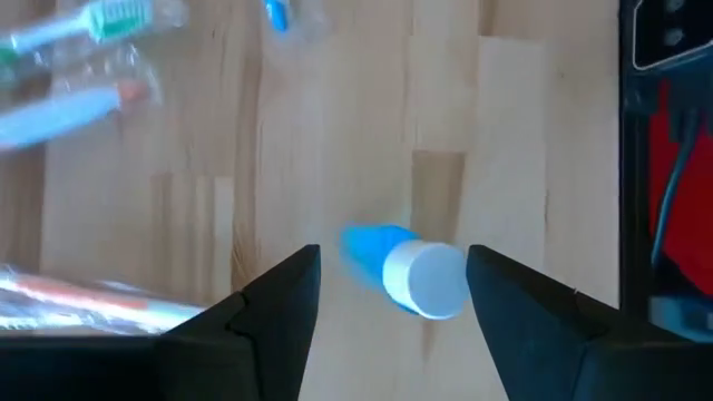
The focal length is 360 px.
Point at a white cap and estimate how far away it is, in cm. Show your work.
Pixel: (425, 265)
Edge pixels: (422, 314), (430, 242)
Size in pixels = √((430 - 422)² + (314 - 242)²) = 72 px
Physical size ≈ 2.1 cm
Distance from the camera = focal length · physical size / size in pixels = 360 · 2.1 / 72 = 10.5 cm
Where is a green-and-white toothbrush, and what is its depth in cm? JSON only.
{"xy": [109, 20], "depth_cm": 16.7}
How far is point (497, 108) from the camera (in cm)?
21.1
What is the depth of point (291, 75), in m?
0.19
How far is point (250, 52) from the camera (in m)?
0.19
